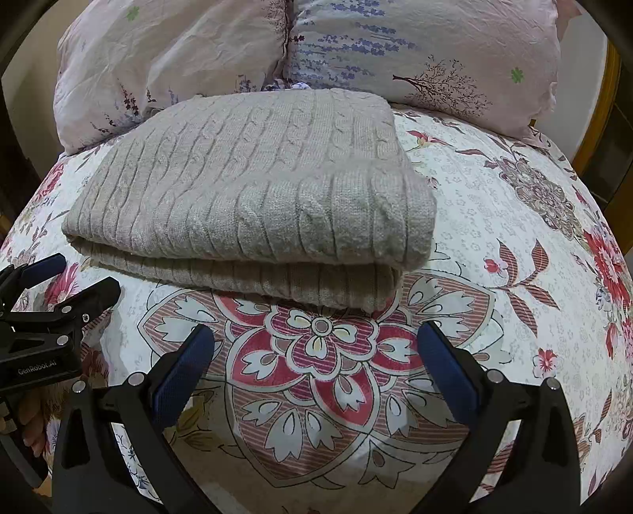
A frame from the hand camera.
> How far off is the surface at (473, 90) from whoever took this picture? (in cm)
~20 cm
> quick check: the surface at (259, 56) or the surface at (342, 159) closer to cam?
the surface at (342, 159)
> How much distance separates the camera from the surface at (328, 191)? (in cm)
~8 cm
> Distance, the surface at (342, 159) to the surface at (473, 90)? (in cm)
~26 cm
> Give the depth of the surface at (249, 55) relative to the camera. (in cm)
~20 cm
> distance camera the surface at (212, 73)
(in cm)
~21 cm
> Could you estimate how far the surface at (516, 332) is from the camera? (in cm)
~10 cm
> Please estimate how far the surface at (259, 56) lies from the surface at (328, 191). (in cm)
~26 cm
